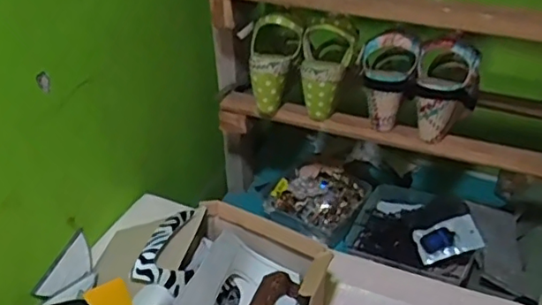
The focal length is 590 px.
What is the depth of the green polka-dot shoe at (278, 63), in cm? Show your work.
Opposite edges: (282, 12), (261, 115)
Actual size parallel to the image plane ≈ 16.1 cm
Size in the image = √((282 − 261)² + (115 − 12)²) = 105 px
Distance = focal length × actual size / size in the image = 590 × 16.1 / 105 = 90.5 cm
